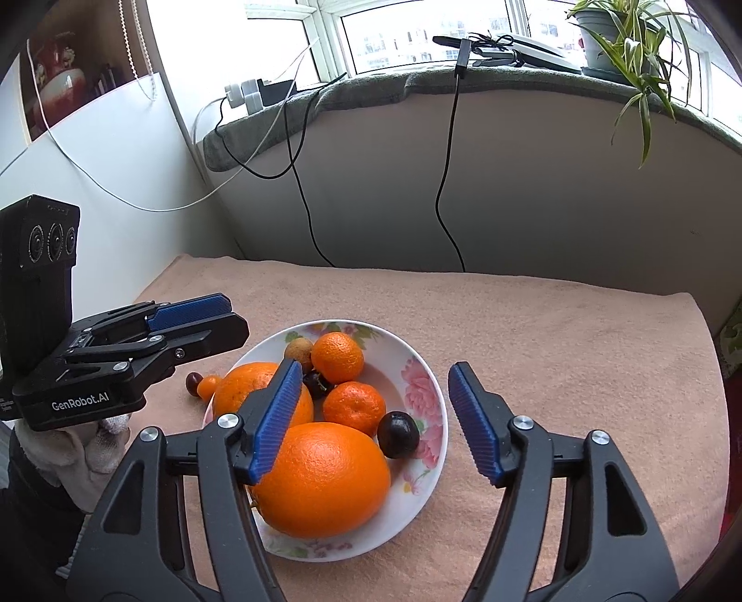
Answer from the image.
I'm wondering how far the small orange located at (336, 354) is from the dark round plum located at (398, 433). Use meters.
approx. 0.065 m
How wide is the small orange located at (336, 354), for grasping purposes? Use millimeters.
approx. 37 mm
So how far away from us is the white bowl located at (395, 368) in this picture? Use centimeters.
approx. 19.1 cm
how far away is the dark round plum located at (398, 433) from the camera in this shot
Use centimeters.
approx. 14.1 cm
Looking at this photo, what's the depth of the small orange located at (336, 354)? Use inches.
approx. 7.1 in
